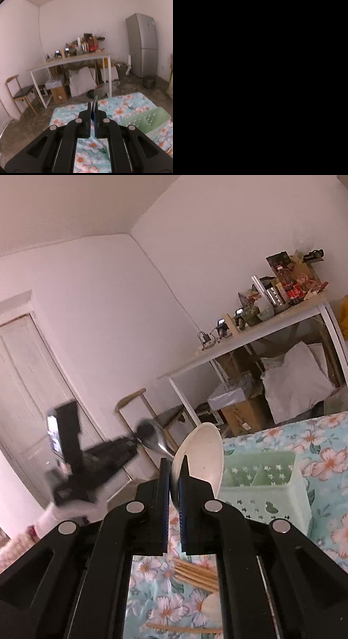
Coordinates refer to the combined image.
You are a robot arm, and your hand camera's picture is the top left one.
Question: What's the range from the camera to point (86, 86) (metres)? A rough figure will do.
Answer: 1.58m

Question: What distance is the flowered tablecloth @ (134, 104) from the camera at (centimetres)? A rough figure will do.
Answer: 37cm

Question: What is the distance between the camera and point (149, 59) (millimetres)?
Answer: 1472mm

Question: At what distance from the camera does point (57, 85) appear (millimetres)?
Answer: 1273mm

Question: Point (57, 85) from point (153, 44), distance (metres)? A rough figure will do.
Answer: 2.32m

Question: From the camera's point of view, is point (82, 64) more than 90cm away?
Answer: yes

